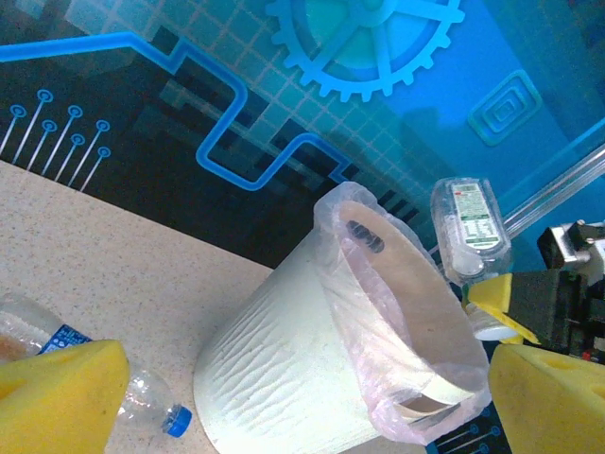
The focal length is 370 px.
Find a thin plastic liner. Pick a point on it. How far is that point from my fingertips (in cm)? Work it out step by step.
Where the fingertips would meet: at (307, 361), depth ≈ 9.3 cm
Thin plastic liner: at (419, 359), depth ≈ 31.0 cm
Forward = object depth - fingertip depth = 31.0 - 9.3 = 21.7 cm
Right of the fingertips ≈ 9.8 cm
Down from the fingertips ≈ 7.9 cm
Distance = sqrt(forward^2 + right^2 + down^2) = sqrt(21.7^2 + 9.8^2 + 7.9^2) = 25.1 cm
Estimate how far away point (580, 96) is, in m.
0.674
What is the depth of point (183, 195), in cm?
62.8
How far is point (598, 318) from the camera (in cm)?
26.7
